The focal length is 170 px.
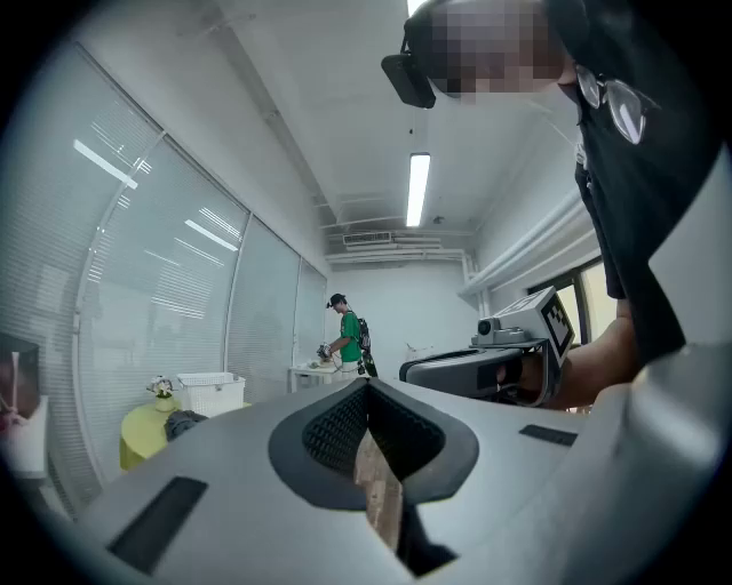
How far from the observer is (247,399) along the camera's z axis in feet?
4.26

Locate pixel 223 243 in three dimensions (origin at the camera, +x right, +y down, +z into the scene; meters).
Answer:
(-1.206, -0.418, 1.183)

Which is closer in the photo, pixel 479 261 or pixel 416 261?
pixel 479 261

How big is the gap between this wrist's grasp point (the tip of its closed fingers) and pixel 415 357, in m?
3.23

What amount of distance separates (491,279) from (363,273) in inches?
94.27

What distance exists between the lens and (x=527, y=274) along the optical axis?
6.194 feet

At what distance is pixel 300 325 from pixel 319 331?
2.163ft

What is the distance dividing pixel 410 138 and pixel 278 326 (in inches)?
108.37

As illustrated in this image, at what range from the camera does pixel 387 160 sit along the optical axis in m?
1.97

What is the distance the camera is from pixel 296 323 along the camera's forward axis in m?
2.31

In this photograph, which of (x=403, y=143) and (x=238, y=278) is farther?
(x=403, y=143)

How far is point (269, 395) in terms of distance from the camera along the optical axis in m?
1.60

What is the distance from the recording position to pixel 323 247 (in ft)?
10.73

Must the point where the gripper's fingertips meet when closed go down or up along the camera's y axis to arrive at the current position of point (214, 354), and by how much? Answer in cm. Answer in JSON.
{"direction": "down", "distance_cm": 43.3}

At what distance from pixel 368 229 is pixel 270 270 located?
2276 millimetres

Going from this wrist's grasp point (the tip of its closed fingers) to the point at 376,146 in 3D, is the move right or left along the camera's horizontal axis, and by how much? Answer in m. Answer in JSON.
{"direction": "right", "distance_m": 0.117}

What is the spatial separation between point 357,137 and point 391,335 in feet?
10.28

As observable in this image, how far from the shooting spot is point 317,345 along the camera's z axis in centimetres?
287.0

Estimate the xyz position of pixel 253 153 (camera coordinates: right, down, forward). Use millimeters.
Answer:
(-1187, -1468, 1316)

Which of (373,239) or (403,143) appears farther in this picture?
(373,239)

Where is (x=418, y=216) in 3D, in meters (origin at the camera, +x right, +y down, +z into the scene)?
(0.712, -1.073, 2.236)

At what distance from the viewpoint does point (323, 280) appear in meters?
3.26

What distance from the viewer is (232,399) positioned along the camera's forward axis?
2.299 feet

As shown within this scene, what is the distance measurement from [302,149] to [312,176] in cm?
61.1

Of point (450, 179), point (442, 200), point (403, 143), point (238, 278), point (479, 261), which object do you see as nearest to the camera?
point (238, 278)

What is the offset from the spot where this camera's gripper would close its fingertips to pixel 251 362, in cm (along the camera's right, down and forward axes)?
(-113.1, 62.3, 132.0)

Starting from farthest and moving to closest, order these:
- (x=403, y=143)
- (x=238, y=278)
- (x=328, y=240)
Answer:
(x=328, y=240) > (x=403, y=143) > (x=238, y=278)
